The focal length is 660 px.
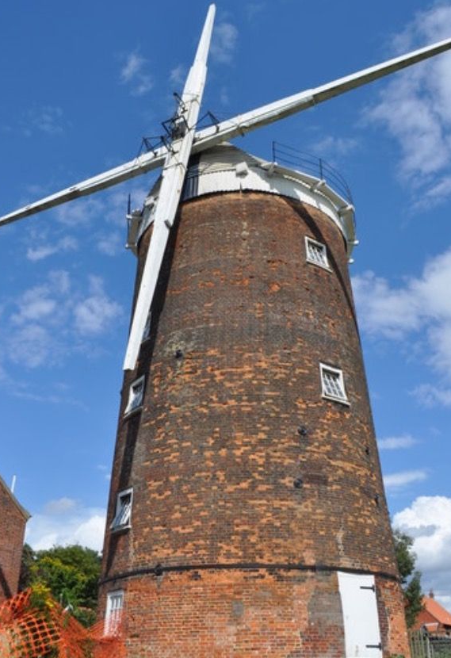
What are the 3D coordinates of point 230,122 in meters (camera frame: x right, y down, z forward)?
(0.13, -5.76, 18.34)

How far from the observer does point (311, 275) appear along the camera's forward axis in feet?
52.6

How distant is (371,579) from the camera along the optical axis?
42.8 feet

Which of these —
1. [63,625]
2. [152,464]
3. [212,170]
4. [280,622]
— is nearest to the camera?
[63,625]

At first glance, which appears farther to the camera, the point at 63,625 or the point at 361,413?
the point at 361,413

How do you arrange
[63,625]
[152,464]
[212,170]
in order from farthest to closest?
[212,170] > [152,464] > [63,625]

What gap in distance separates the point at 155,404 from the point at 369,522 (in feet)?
17.1

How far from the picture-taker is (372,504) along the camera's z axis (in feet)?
46.1

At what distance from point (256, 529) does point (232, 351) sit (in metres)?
3.84

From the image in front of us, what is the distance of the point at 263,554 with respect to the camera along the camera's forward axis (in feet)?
40.3

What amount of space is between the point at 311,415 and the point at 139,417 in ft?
13.0

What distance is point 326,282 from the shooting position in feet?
53.8

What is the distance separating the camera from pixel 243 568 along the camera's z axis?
1219cm

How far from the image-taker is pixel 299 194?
1719cm

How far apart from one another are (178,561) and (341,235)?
9978 millimetres

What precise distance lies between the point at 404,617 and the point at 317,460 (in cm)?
392

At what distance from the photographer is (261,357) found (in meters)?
14.3

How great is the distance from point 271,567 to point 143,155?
12.2 m

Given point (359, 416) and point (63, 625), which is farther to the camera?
point (359, 416)

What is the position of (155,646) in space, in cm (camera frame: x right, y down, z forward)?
(-128, 583, 1223)

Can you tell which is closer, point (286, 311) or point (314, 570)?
point (314, 570)

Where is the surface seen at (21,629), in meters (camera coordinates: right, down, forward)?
(-2.33, 3.44, 7.64)

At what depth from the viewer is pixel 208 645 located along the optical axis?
11.8 metres
